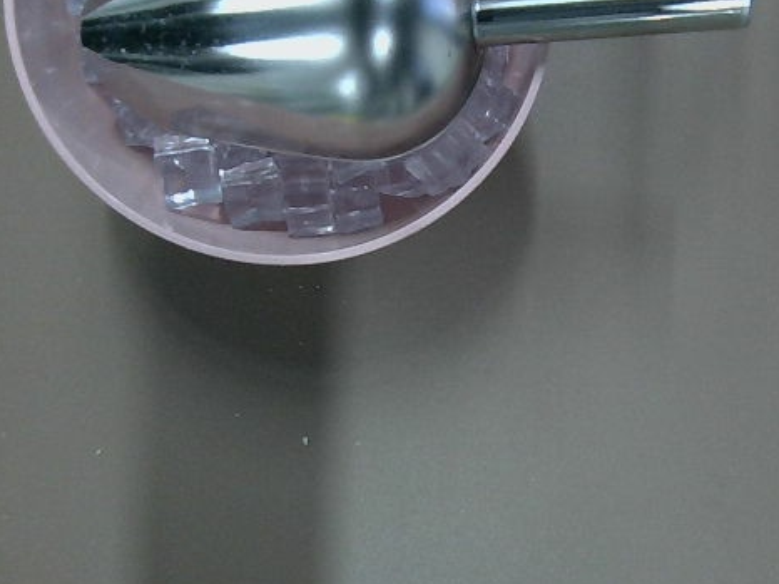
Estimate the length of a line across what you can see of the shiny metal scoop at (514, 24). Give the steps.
Real span ~ 23.7 cm
Opposite edges: (97, 55), (749, 8)
Span in pixels = sqrt((749 - 97)**2 + (55 - 8)**2) = 654 px
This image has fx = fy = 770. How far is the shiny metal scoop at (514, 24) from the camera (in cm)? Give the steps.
Distance = focal length * real span / span in pixels = 770 * 23.7 / 654 = 27.9 cm
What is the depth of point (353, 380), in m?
0.378
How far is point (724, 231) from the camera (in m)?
0.387
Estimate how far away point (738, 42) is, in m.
0.388
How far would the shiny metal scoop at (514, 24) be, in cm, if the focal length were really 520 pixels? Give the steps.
Distance = focal length * real span / span in pixels = 520 * 23.7 / 654 = 18.8 cm
